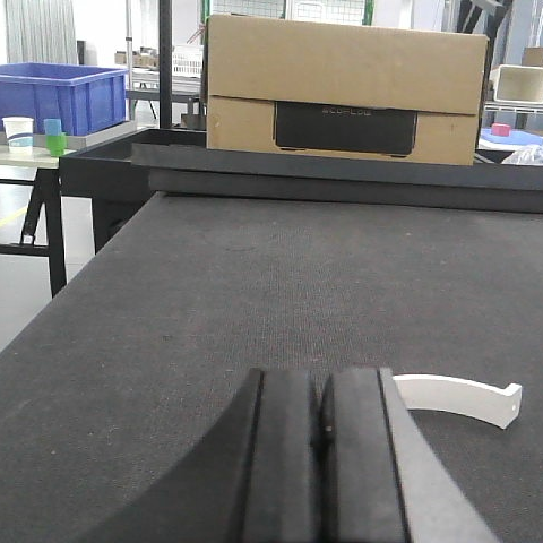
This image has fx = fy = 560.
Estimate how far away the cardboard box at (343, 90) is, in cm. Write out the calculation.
True span ≈ 45.2 cm
Edge pixels: (208, 81), (480, 100)
Apparent span = √((480 - 208)² + (100 - 81)²) = 273 px
Distance = focal length × true span / apparent span = 560 × 45.2 / 273 = 92.7 cm
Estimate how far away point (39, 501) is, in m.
0.299
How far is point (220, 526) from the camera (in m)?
0.070
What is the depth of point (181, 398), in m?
0.391
